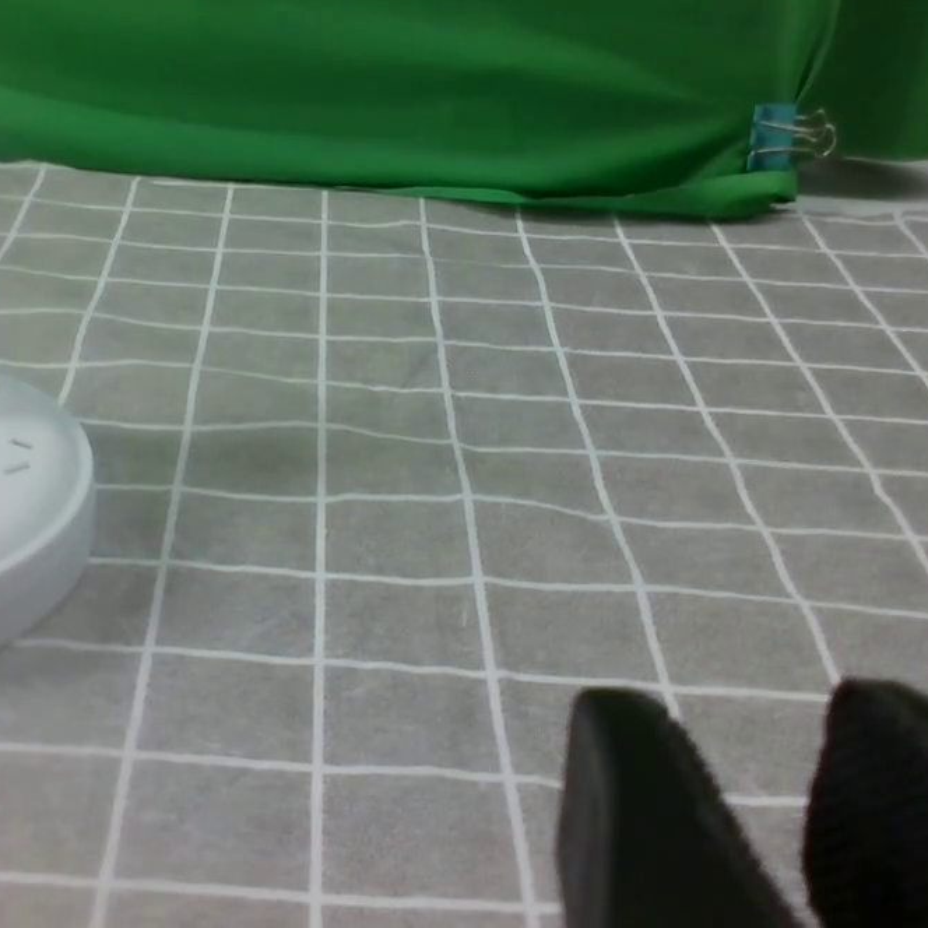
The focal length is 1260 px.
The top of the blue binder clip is 55 mm above the table.
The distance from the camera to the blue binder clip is 628 mm.
